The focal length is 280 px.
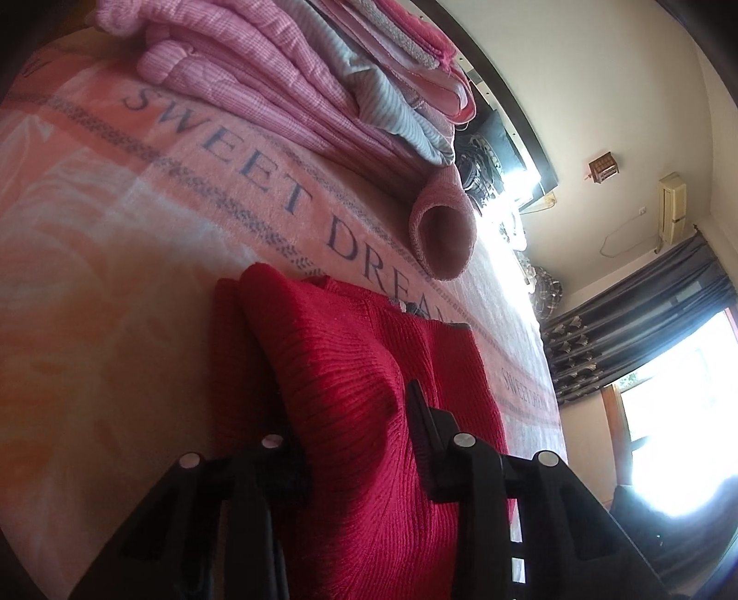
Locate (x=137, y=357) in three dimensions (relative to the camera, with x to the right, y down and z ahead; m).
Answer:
(-0.093, 0.018, 0.085)

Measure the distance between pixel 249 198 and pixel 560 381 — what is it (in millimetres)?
2925

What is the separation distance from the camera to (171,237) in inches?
4.50

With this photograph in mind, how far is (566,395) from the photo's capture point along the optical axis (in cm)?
213.6

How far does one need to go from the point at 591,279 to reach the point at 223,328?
3351 millimetres

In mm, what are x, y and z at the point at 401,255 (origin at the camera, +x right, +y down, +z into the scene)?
(37, -65, 308)

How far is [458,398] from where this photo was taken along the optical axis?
0.210m

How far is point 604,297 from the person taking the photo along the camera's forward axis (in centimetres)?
217.1

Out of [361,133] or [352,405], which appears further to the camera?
[361,133]

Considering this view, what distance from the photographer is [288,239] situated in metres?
0.181

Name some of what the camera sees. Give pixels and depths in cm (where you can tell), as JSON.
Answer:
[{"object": "red knit sweater", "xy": [332, 333], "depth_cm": 11.5}, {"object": "bright curtained window", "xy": [682, 393]}, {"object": "pink knitted cuff", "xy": [442, 235], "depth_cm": 31.6}, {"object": "pink bedspread", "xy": [92, 207]}]

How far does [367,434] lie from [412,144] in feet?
0.897

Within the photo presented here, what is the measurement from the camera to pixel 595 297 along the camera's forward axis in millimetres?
2257

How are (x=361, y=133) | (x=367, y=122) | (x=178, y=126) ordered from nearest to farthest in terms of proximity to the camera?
1. (x=178, y=126)
2. (x=367, y=122)
3. (x=361, y=133)

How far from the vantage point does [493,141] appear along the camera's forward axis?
1.206 meters

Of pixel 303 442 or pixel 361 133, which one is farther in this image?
pixel 361 133

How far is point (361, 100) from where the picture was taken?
20.8 centimetres

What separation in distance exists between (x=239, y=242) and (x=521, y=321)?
0.874 metres
